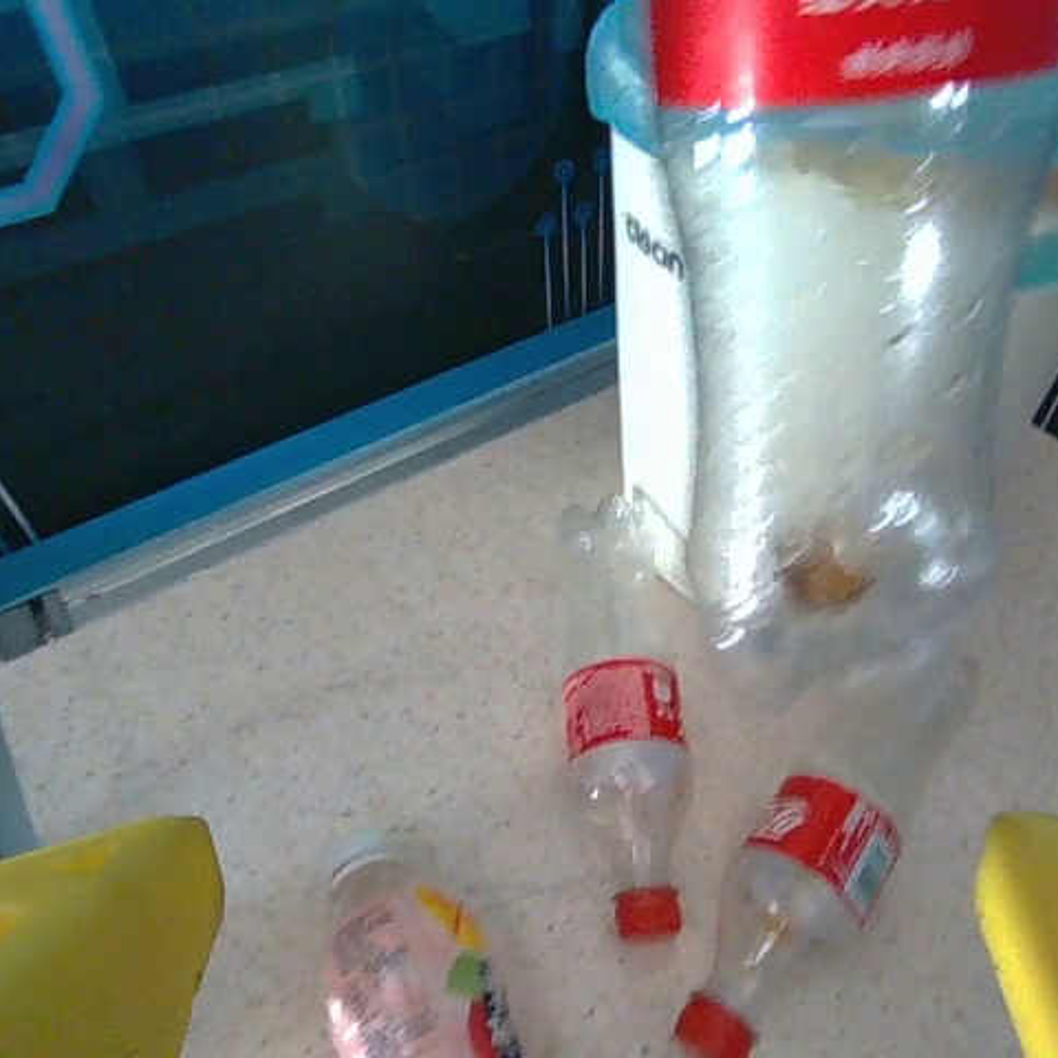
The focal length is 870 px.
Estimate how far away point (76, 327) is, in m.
0.520
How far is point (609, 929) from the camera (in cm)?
40.9
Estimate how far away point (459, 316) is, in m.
0.692
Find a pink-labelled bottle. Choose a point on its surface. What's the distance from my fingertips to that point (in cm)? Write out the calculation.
Where the fingertips would meet: at (595, 858), depth ≈ 9.3 cm
Pink-labelled bottle: at (404, 962), depth ≈ 33.7 cm
Forward = object depth − fingertip depth = 33.7 − 9.3 = 24.4 cm
Right of the fingertips ≈ -7.1 cm
Down from the fingertips ≈ 13.2 cm
Total distance = √(forward² + right² + down²) = √(24.4² + (-7.1)² + 13.2²) = 28.6 cm
